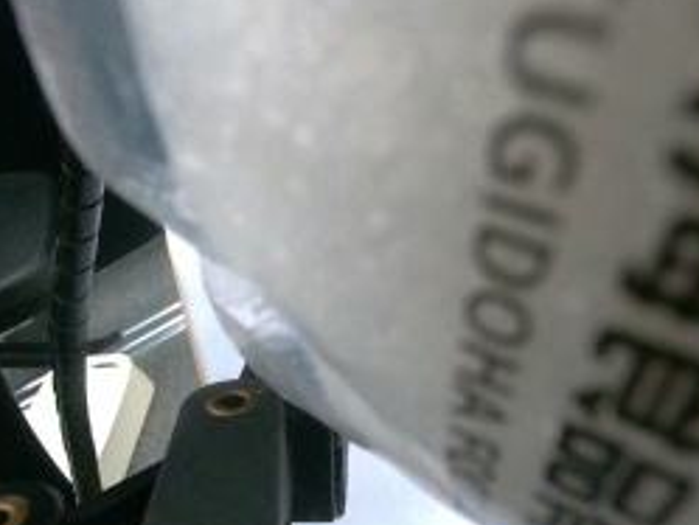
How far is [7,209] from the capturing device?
0.840 feet

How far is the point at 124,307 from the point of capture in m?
1.411

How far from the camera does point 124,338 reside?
1.352 meters

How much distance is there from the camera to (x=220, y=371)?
0.279m

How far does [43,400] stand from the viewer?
3.902 feet

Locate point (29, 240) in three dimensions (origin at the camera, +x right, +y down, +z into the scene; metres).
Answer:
(-0.120, -0.008, 0.236)

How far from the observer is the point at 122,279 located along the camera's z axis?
4.870 feet

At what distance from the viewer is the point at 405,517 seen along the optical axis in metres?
0.206

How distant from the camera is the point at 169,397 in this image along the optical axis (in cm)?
122.9

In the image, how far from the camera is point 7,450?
0.316m
